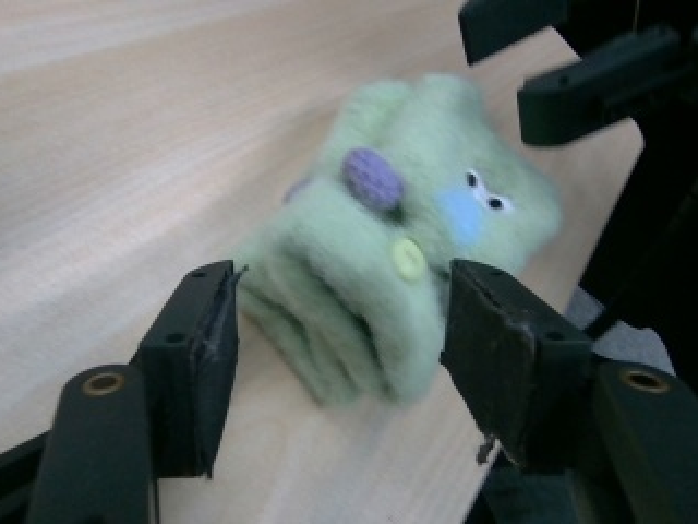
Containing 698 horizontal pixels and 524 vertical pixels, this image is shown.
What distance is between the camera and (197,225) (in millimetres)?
141

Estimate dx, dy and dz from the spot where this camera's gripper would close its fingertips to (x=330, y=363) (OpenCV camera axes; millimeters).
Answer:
(-5, 21, 20)

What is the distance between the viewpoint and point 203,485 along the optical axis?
113 mm

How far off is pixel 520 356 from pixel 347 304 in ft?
0.19

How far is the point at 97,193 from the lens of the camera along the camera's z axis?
128mm

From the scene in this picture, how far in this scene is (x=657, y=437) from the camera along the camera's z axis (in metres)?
0.06

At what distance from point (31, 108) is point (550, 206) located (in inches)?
6.47

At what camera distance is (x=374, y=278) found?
12.3 centimetres

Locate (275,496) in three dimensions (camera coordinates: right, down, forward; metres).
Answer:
(-0.019, 0.061, 0.121)

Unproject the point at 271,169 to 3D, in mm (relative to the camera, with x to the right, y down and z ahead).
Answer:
(-28, -33, 167)

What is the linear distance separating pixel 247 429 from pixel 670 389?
3.71 inches

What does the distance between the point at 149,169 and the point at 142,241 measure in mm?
25

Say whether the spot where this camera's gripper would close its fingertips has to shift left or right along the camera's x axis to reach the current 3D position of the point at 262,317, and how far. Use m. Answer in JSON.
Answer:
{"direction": "left", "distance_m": 0.025}

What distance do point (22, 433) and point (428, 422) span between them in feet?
0.38

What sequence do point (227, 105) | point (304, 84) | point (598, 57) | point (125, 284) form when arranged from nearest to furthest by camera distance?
point (125, 284)
point (598, 57)
point (227, 105)
point (304, 84)

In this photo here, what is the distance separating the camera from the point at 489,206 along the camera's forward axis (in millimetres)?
150

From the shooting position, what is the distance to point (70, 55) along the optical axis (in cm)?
14.1

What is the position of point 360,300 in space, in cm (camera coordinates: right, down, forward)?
(0.3, 1.0, 12.4)

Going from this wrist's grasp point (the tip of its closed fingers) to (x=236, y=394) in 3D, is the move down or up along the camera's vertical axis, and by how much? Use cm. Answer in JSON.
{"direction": "down", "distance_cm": 2.8}

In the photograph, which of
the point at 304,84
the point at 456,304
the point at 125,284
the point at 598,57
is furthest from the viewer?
the point at 304,84

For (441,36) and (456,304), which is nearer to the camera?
(456,304)

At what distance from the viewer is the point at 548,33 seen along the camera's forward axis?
36.7cm

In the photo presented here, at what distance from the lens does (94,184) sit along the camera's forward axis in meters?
0.13

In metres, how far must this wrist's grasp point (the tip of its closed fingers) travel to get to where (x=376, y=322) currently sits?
0.02

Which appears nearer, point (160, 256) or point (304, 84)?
point (160, 256)

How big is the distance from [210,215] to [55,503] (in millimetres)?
108

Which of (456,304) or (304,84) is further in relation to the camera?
(304,84)
